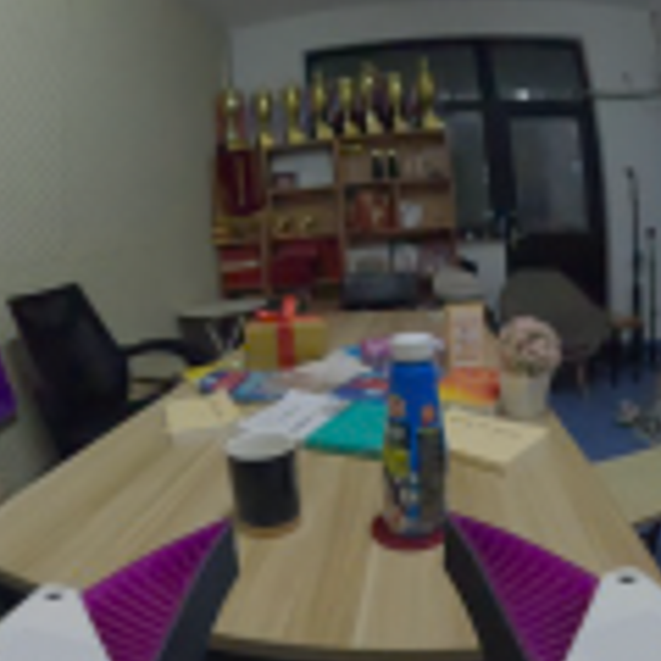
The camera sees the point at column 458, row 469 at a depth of 645 mm.
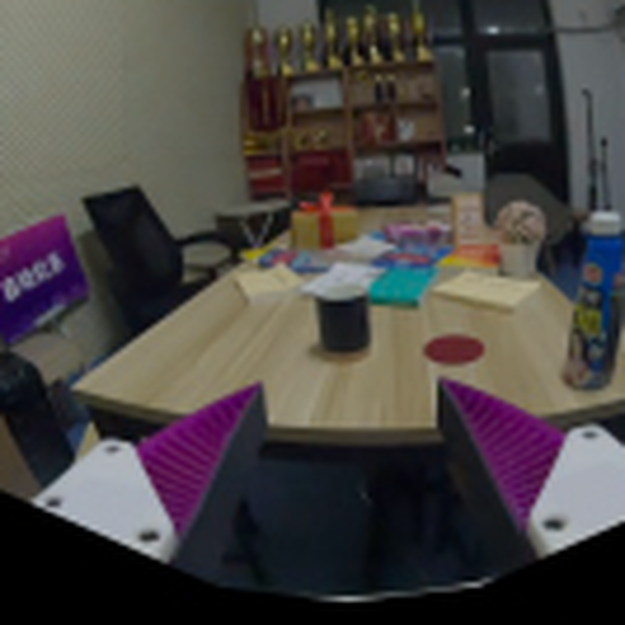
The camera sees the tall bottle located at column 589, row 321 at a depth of 398 mm.
